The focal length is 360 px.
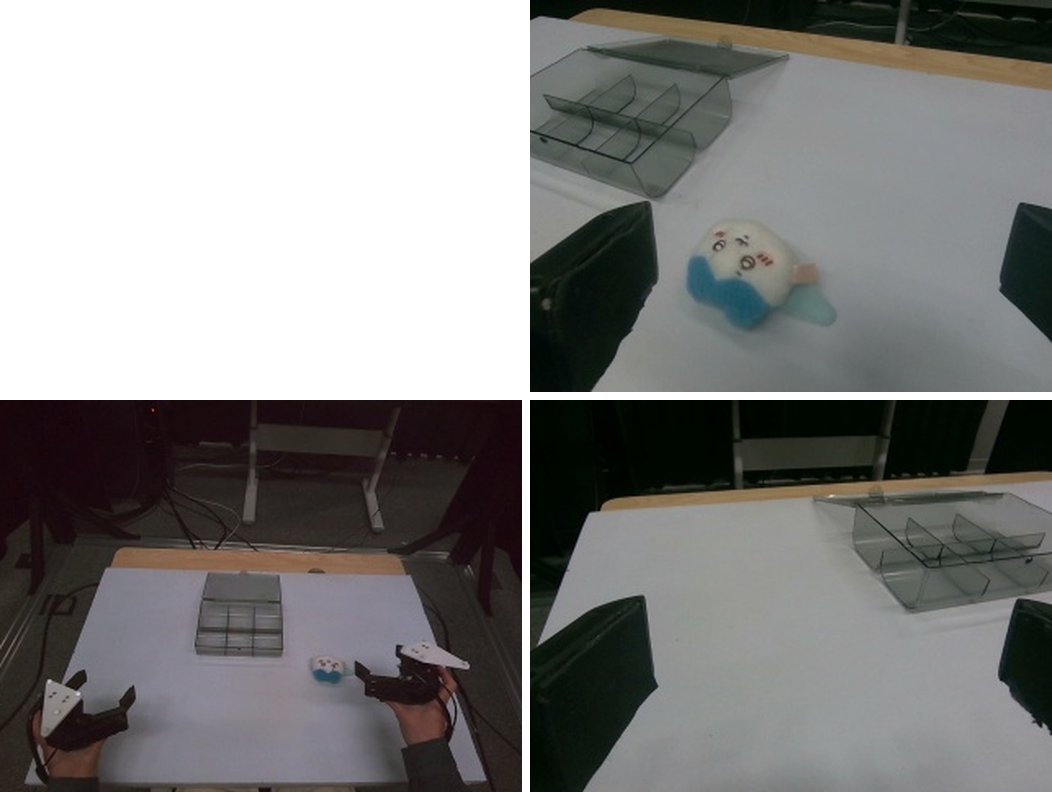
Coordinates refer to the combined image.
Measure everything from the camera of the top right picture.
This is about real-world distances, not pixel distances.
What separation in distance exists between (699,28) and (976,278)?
51.6 centimetres

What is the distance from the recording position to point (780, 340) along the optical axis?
0.197 metres

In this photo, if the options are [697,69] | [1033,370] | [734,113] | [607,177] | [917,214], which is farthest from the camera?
[734,113]

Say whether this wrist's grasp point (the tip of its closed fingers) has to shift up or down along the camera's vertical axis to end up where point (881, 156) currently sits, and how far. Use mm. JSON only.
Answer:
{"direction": "up", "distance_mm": 40}

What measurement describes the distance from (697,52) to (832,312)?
1.207 ft

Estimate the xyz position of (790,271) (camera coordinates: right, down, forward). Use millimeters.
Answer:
(0, 42, 196)

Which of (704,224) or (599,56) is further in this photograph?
(599,56)

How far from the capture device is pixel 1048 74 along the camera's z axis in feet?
1.303

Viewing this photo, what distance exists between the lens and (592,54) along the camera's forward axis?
36.4 centimetres

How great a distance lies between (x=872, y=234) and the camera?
241 millimetres

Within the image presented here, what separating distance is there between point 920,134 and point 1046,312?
25.4cm

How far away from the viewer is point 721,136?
324 millimetres

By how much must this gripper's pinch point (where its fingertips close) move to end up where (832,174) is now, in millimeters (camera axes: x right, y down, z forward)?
(24, -24, 170)

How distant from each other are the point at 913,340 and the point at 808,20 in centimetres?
218.5

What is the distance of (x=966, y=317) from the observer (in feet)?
0.653

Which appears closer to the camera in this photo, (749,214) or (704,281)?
(704,281)

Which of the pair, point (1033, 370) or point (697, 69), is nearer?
point (1033, 370)

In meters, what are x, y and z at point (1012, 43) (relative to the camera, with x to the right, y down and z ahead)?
(1.093, -0.754, 1.734)

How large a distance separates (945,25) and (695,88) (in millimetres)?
2013

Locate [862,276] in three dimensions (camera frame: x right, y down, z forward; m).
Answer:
(0.044, 0.050, 0.220)

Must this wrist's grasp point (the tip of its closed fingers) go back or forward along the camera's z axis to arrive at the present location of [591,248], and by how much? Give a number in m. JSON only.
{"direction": "back", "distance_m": 0.048}

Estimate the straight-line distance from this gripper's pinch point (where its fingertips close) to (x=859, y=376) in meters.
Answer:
0.114

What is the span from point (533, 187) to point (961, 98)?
15.49 inches

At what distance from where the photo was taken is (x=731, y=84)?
15.13 inches

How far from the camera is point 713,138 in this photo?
318 mm

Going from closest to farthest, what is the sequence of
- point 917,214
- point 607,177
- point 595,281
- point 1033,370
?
1. point 595,281
2. point 1033,370
3. point 917,214
4. point 607,177

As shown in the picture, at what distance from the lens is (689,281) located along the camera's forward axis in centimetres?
20.2
